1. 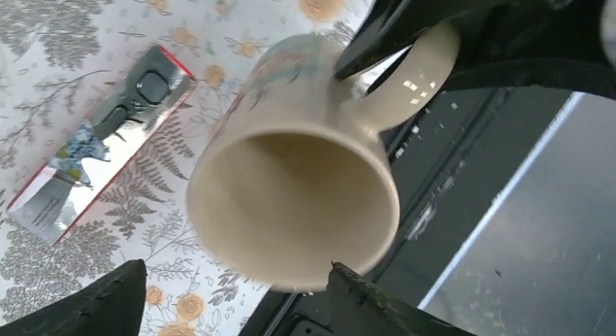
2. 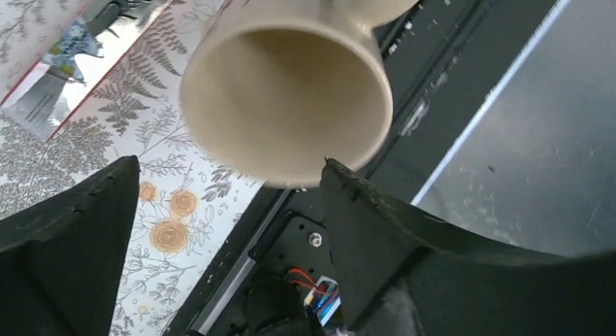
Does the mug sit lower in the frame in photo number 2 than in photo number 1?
no

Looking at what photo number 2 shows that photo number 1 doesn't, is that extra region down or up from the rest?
down

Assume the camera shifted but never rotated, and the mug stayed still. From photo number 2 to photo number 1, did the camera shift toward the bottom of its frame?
no

